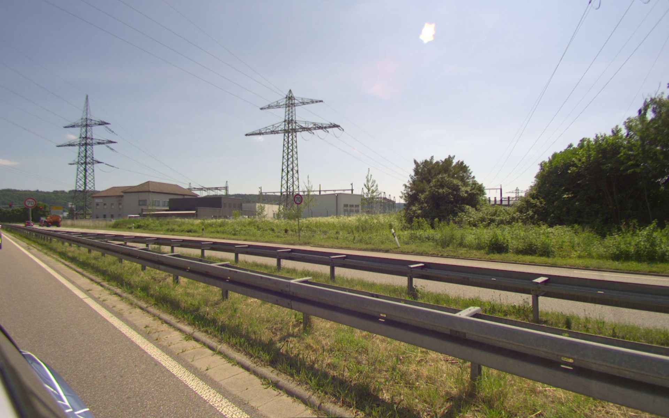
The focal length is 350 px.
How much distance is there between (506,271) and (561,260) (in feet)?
12.3

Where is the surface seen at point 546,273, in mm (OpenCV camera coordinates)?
(6562, 1920, 10501)

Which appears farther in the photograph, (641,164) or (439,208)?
(439,208)

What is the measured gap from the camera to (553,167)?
2174 centimetres

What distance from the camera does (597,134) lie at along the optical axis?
19.3 meters

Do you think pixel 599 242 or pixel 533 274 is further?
pixel 599 242

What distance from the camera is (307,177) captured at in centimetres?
3431

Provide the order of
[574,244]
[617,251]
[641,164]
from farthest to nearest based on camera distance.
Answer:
[641,164] > [574,244] > [617,251]

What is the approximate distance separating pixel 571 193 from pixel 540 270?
1264 centimetres

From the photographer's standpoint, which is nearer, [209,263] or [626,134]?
[209,263]

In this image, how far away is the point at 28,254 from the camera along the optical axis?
14620 millimetres

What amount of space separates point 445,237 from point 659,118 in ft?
39.0

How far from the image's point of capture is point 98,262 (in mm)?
10324

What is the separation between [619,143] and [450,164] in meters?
12.1

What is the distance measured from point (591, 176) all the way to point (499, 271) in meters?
14.3

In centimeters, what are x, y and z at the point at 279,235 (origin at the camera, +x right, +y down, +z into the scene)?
(-391, 216, 2725)

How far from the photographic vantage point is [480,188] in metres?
26.1

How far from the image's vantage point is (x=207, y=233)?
3662 cm

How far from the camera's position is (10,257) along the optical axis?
13379mm

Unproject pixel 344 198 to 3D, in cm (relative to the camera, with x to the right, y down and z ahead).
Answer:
(164, -103, 3889)

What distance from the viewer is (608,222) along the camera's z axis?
760 inches

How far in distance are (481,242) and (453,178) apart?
40.4ft

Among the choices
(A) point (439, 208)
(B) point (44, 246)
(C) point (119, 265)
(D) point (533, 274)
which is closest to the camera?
(C) point (119, 265)
